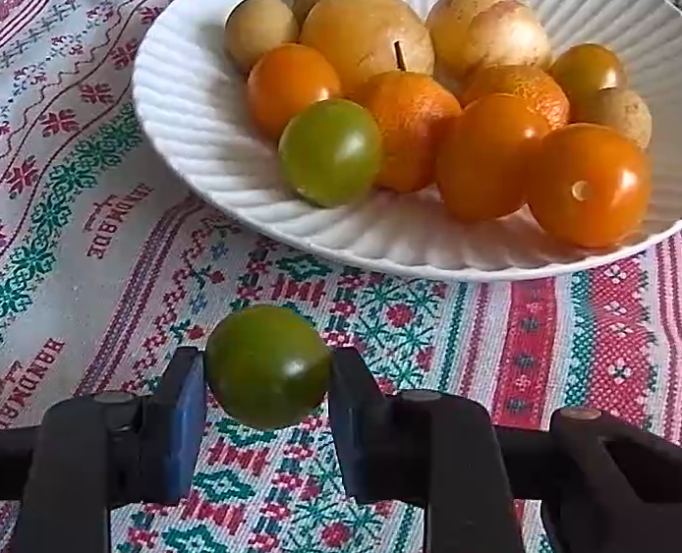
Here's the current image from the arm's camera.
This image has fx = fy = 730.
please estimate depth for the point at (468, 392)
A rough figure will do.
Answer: 19 cm
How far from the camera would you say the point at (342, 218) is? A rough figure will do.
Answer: 20 cm
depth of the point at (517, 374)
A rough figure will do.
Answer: 19 cm
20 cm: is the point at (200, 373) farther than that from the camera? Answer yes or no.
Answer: no
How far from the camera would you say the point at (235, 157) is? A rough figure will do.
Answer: 22 cm
